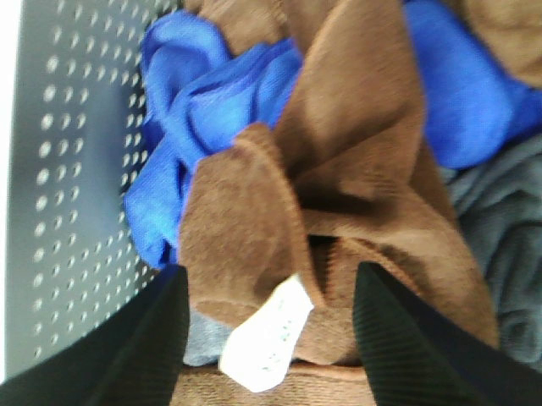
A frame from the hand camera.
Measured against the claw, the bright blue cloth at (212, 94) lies left.
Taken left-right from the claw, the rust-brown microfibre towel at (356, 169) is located 3.2 cm to the right.
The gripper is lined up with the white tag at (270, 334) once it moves 0.0 cm to the right and 1.4 cm down.
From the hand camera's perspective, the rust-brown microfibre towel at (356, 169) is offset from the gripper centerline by 2.4 cm up.
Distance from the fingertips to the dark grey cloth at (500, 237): 13.1 cm.
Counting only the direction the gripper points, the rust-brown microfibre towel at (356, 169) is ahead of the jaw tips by 4.0 cm.
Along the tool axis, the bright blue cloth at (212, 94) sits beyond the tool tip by 7.8 cm.
